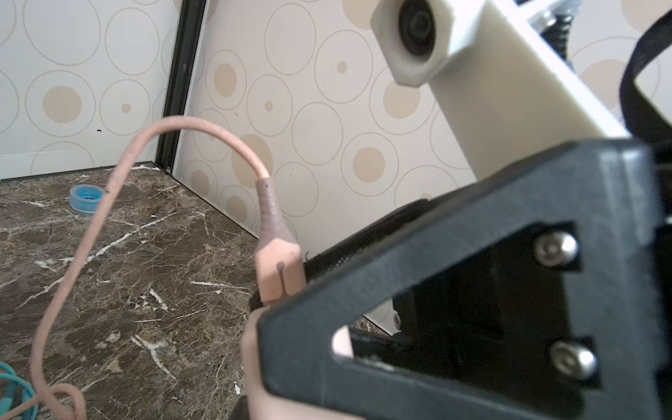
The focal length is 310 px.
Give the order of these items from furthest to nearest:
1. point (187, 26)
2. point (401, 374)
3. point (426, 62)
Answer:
point (187, 26)
point (426, 62)
point (401, 374)

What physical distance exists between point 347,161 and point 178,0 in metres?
0.42

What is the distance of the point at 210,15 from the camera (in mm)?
616

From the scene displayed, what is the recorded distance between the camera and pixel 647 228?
69mm

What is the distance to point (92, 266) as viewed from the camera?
1.231ft

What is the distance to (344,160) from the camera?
58.2 cm

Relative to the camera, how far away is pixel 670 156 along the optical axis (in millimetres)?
78

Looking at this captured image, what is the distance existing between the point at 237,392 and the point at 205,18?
0.63 m

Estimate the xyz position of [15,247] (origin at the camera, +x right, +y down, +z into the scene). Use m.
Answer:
(-0.393, 0.042, 0.348)

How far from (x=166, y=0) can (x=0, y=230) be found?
44.9cm

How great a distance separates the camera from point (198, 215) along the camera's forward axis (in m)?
0.57

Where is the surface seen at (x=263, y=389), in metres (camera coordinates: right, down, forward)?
(-0.015, 0.035, 0.061)

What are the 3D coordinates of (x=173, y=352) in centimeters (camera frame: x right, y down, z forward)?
(-18.7, 15.3, 33.4)

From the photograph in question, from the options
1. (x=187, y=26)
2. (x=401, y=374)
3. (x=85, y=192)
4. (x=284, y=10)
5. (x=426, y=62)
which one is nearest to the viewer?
(x=401, y=374)

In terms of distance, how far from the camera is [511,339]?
7.8cm

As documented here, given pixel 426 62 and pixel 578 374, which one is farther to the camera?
pixel 426 62

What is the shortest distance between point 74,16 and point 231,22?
9.77 inches

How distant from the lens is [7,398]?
0.23 metres

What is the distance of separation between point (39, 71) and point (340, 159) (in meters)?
0.48

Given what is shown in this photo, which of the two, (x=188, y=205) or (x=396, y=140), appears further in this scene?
(x=188, y=205)

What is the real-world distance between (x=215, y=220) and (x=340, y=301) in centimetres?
56.9

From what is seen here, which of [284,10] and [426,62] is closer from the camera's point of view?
[426,62]

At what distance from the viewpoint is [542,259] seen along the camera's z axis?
0.07 m
